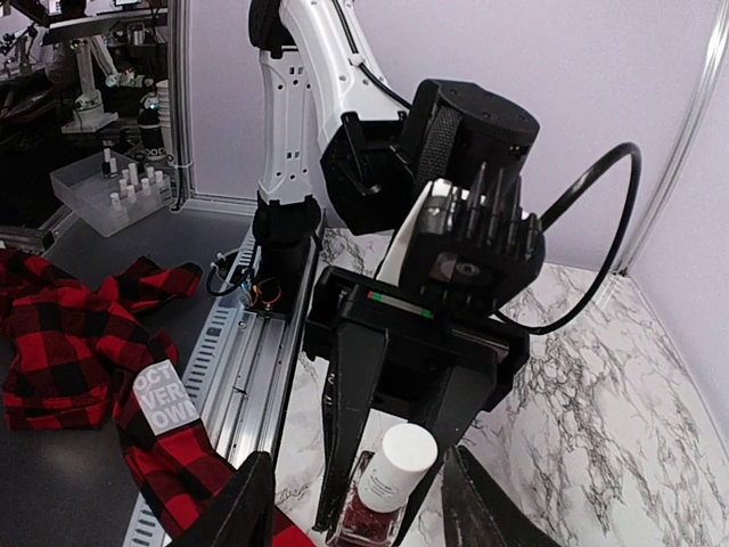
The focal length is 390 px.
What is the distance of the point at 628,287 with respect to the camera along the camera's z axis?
2.392 ft

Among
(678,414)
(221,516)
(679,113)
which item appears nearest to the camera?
(221,516)

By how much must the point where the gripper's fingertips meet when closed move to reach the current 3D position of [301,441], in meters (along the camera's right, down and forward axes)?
(-0.059, 0.133, 0.302)

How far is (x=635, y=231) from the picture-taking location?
30.27 inches

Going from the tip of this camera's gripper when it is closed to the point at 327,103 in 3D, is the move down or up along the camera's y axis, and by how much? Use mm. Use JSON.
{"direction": "up", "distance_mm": 182}

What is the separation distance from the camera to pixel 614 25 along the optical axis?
1.690 ft

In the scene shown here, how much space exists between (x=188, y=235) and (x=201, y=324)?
0.225 m

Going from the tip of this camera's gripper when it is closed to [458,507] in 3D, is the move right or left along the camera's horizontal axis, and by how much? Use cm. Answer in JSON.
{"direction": "right", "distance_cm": 2.4}

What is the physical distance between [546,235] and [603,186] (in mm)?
170

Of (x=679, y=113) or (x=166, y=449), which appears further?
(x=679, y=113)

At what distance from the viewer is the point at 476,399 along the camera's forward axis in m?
0.149

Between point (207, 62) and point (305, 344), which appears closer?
point (305, 344)

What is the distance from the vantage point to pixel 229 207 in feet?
2.456

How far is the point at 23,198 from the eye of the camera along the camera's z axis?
6.618 ft

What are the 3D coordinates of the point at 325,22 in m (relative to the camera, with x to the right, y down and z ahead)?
(-0.025, -0.213, 0.292)

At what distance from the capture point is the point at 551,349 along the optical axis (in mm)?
555

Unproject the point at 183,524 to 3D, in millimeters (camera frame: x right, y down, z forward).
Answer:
(-153, 228, 278)

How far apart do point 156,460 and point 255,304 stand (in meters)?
0.267

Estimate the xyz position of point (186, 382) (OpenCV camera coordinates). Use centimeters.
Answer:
(-20.4, 13.5, 43.3)

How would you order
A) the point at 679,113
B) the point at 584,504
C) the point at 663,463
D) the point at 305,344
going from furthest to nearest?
the point at 679,113 > the point at 663,463 > the point at 584,504 > the point at 305,344

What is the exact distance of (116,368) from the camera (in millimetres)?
390

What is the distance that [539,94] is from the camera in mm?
616

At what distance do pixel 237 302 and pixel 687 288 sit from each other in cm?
85.1

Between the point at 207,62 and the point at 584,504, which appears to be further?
the point at 207,62

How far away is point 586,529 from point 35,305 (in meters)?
0.675

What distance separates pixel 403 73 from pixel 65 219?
70.8cm

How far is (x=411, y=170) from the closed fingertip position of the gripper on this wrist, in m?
0.176
